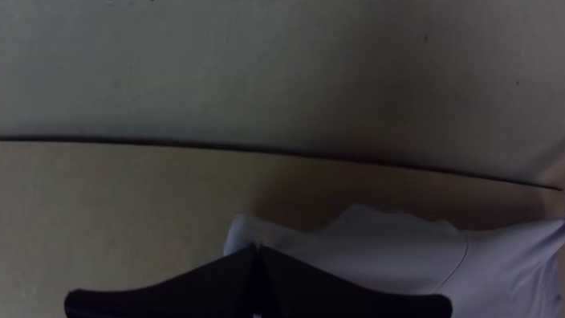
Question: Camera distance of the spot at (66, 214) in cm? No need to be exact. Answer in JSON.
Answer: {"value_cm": 18}

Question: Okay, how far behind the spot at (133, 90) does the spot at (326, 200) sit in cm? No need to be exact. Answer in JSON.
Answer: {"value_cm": 5}

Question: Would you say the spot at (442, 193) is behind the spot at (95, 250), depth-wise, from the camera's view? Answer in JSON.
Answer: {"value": true}

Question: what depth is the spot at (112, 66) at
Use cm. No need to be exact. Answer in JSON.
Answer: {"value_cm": 18}

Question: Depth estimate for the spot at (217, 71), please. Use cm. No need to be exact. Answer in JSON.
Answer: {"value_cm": 20}

